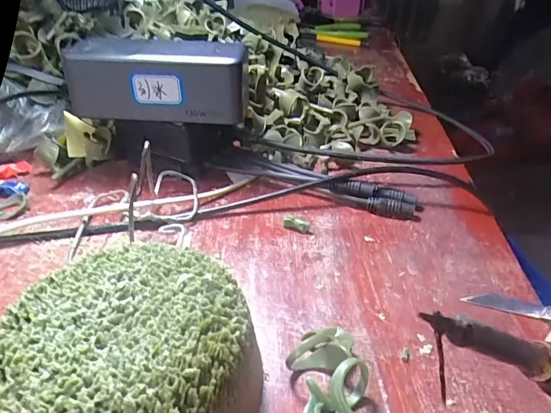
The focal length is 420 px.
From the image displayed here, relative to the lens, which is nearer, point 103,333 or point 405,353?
point 103,333

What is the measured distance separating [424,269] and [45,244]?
0.244 m

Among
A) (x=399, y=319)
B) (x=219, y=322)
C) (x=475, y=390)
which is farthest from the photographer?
(x=399, y=319)

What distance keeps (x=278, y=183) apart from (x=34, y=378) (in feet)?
0.747

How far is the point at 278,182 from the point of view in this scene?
13.52 inches

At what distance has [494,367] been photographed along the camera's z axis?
8.14 inches

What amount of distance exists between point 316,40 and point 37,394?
742mm

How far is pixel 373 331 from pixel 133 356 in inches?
4.91

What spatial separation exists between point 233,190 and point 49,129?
0.182 meters

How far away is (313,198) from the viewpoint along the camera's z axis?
1.084 feet

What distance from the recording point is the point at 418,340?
21.9cm

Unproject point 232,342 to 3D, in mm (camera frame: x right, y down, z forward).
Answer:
(-17, 53, 165)

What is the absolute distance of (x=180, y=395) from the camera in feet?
0.478

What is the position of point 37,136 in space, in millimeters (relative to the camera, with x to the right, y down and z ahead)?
(-205, -60, 364)

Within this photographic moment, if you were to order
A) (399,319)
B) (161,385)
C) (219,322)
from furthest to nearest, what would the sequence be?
(399,319) → (219,322) → (161,385)

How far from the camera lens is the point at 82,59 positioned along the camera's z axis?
297mm

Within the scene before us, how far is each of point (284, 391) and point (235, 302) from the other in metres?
0.049

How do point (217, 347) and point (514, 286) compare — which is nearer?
point (217, 347)

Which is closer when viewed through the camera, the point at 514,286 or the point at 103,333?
the point at 103,333

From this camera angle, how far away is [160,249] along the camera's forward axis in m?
0.205

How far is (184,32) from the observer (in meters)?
0.407

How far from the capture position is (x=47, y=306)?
173 mm

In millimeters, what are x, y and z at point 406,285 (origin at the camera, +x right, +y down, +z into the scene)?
(79, 47, 253)
